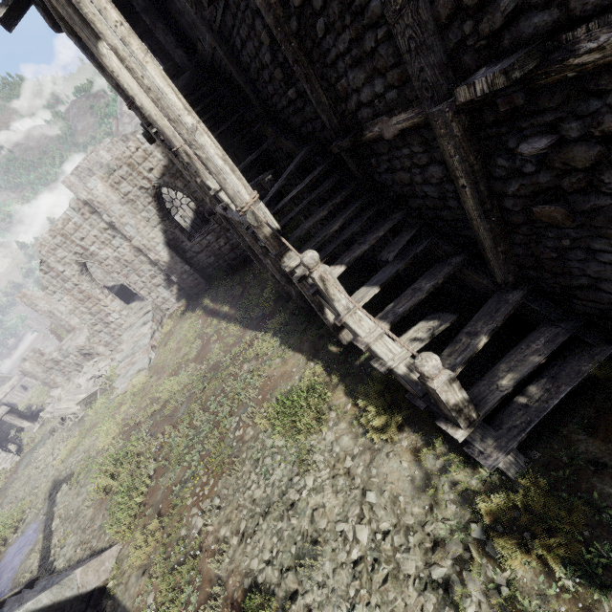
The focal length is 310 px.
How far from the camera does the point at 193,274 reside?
17297mm

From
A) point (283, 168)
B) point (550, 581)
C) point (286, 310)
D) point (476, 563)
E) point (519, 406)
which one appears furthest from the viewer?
point (286, 310)

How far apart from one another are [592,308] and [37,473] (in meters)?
21.3

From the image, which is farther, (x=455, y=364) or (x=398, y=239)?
(x=398, y=239)

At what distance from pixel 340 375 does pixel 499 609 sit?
4.20 m

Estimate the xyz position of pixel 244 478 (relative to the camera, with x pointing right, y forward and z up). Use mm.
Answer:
(-1290, 6398, -3609)

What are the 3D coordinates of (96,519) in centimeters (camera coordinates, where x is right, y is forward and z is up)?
(-603, 879, -614)

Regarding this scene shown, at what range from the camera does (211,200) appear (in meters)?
9.26

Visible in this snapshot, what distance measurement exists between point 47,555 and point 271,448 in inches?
339

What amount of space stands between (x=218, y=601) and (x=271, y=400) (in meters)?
3.70

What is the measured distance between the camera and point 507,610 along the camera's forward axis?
10.1 ft

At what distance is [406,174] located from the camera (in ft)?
15.6

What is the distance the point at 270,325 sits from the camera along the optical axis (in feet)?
34.2

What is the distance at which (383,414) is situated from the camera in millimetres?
5375

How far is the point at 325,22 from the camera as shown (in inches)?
157

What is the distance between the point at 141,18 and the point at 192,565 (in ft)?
46.2

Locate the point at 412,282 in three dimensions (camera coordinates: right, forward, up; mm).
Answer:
(2609, 7488, 573)

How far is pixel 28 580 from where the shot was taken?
28.5 ft

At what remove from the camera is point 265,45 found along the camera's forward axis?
5227 millimetres

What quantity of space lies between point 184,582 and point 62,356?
2118 centimetres

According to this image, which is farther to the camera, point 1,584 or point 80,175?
point 80,175

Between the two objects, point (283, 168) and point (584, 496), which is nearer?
point (584, 496)

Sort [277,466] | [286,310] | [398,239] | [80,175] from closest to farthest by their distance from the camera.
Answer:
1. [398,239]
2. [277,466]
3. [286,310]
4. [80,175]
